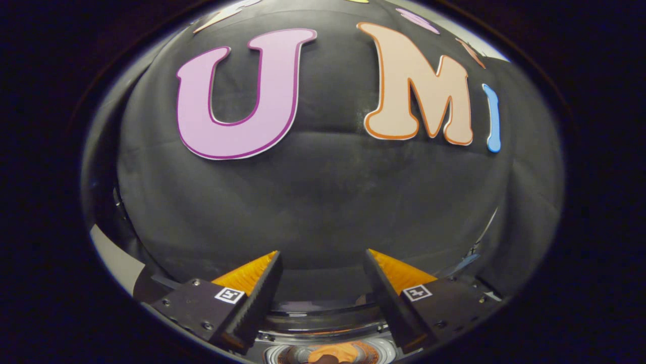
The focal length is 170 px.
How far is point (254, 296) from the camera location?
0.069m

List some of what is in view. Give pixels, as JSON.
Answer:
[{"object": "pale strip", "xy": [113, 260]}]
